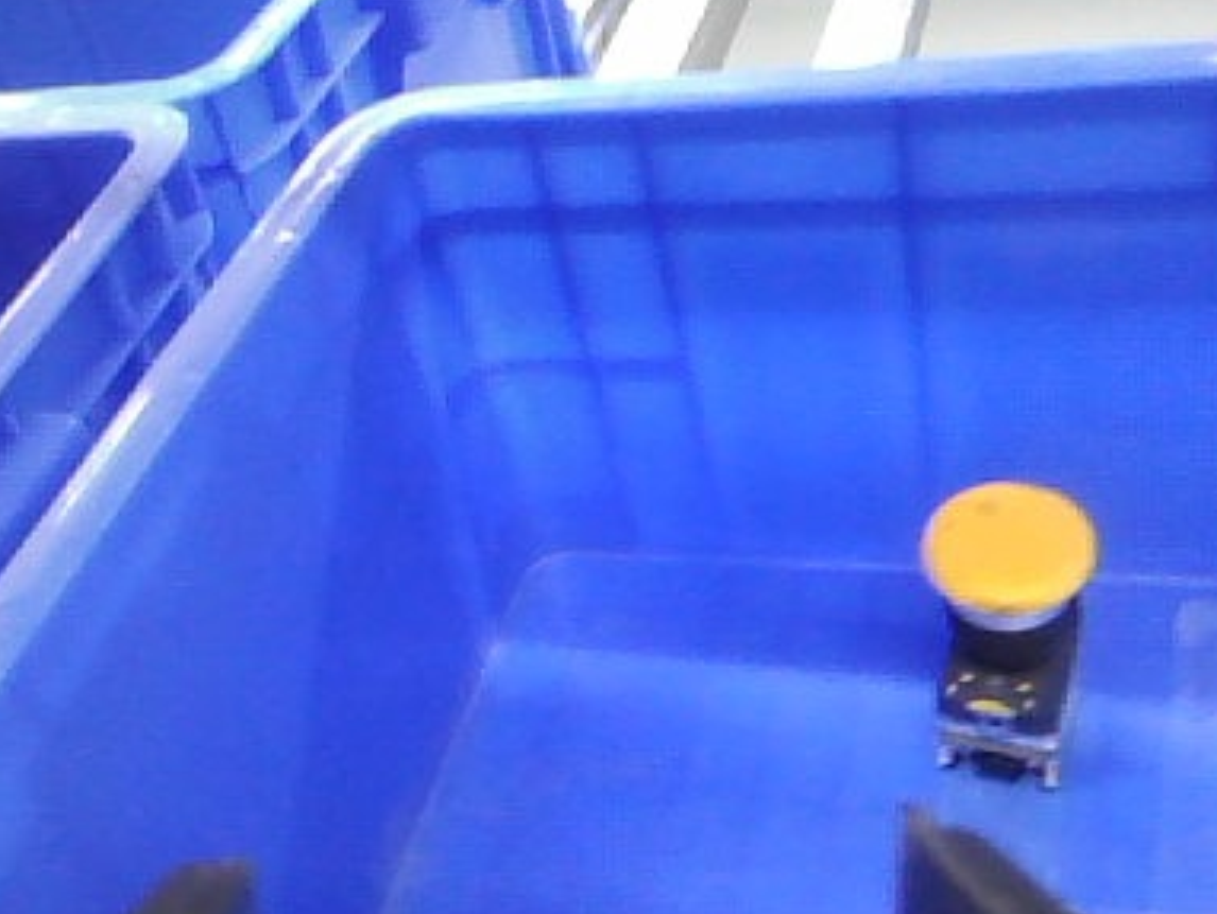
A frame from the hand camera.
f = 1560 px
The orange-yellow domed button near (1008, 549) measures 3.7 centimeters across.
Measured in 3D, the distance from the orange-yellow domed button near (1008, 549) to the deep blue ribbed plastic crate near (476, 597) is 16.3 centimeters.
In the comparison between the deep blue ribbed plastic crate near (476, 597) and the orange-yellow domed button near (1008, 549), the closer to the camera is the orange-yellow domed button.
